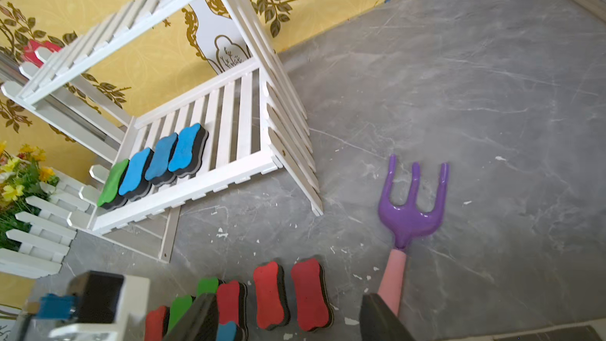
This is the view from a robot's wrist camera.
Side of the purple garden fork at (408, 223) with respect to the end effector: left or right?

Right.

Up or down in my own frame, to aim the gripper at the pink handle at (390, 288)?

Down.

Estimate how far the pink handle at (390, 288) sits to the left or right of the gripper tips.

11.3 centimetres to the right.

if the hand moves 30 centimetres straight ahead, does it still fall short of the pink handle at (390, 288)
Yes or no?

No.

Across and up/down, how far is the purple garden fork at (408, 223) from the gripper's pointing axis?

14.8 centimetres to the right, 11.6 centimetres down.

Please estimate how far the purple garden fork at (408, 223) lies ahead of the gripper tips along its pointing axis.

18.6 centimetres.

